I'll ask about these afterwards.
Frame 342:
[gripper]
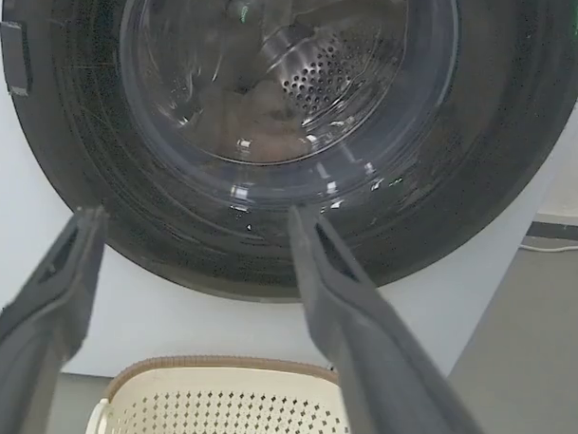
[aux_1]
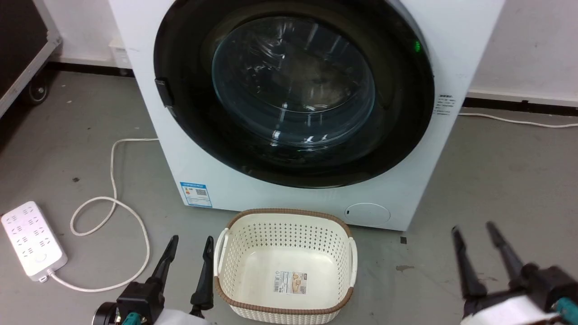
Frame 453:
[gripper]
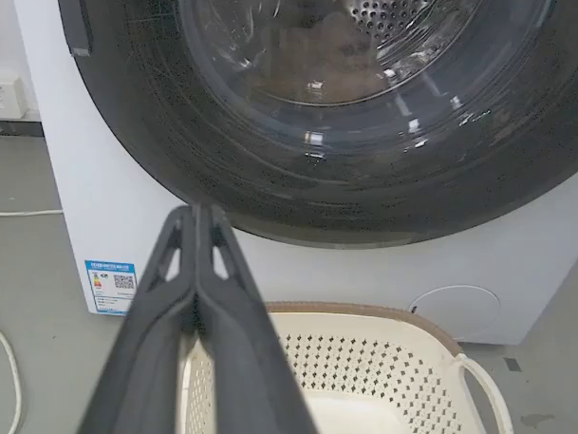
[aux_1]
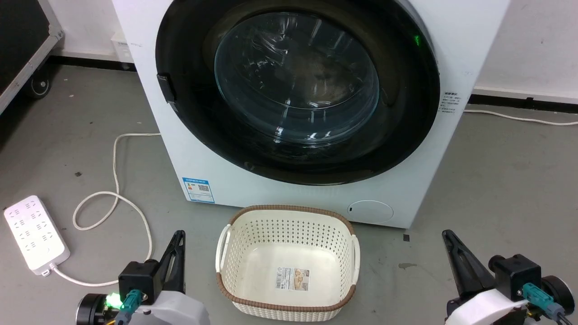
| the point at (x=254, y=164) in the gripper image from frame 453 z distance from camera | 0.463 m |
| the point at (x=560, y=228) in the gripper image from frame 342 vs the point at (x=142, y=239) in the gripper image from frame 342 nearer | The point at (x=142, y=239) in the gripper image from frame 342 |
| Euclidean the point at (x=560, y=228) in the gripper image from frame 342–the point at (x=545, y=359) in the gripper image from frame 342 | 0.477 m |
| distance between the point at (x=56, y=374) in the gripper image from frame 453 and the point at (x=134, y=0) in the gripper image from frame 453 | 0.507 m |
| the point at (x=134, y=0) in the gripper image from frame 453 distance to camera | 0.367 m |
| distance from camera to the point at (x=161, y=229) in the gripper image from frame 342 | 0.463 m |
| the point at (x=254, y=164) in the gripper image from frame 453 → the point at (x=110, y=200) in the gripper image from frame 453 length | 0.186 m |
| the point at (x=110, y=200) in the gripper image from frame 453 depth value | 0.520 m |
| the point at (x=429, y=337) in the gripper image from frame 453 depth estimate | 0.555 m |
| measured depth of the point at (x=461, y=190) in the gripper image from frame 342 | 0.463 m |
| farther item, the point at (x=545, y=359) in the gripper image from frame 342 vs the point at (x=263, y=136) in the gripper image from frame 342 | The point at (x=545, y=359) in the gripper image from frame 342 |
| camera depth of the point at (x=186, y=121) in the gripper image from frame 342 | 0.479 m |
